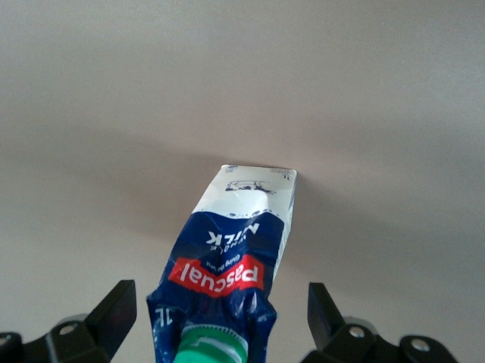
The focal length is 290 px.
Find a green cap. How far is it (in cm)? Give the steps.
Location: (206, 343)
Edge pixels: (180, 343), (246, 343)
Size in the image = 246 - 180 = 66 px
Physical size ≈ 2.8 cm
Depth = focal length × physical size / size in the image = 290 × 2.8 / 66 = 12.3 cm
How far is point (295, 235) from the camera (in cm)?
31.2
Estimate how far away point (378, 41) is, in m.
0.232
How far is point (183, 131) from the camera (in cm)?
28.9
